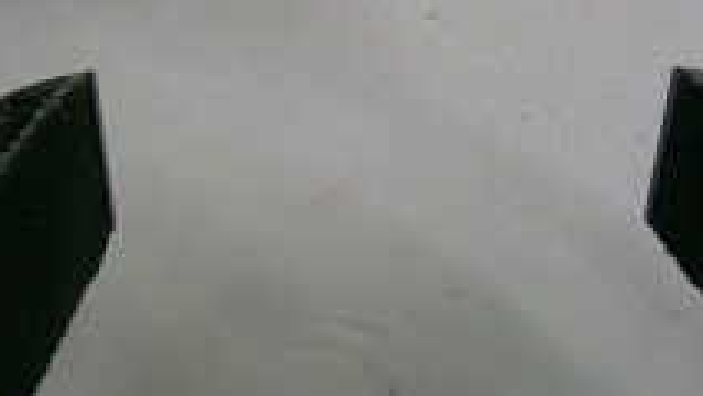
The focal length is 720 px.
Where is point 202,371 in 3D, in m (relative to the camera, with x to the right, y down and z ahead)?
(-0.024, 0.028, 0.116)

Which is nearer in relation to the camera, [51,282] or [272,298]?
[51,282]

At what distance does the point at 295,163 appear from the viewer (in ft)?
0.453

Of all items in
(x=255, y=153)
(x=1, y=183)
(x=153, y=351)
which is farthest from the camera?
(x=255, y=153)

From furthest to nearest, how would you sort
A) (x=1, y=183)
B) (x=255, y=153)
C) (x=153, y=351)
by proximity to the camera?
(x=255, y=153)
(x=153, y=351)
(x=1, y=183)

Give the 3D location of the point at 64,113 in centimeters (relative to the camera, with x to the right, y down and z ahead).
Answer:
(-3.6, -1.1, 8.8)

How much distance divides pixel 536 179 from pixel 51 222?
0.302 feet

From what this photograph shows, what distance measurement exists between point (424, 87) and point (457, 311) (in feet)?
0.164

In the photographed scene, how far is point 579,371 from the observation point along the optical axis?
0.122 meters

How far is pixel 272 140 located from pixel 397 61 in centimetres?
3.4

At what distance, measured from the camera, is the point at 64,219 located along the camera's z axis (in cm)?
8.8

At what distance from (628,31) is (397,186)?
0.072 meters

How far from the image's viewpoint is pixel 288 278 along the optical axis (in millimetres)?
126

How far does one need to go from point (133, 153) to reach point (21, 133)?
5.7 centimetres

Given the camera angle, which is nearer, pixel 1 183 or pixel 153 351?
pixel 1 183

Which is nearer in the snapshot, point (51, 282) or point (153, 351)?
point (51, 282)

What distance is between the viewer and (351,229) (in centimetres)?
13.2

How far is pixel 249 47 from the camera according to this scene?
0.152 metres

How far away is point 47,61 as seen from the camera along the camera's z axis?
0.144m

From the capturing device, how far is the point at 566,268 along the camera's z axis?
132mm

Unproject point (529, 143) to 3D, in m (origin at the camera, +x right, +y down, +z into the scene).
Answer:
(0.036, -0.011, 0.146)

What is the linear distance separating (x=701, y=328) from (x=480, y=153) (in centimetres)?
5.0

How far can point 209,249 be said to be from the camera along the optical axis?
0.127m
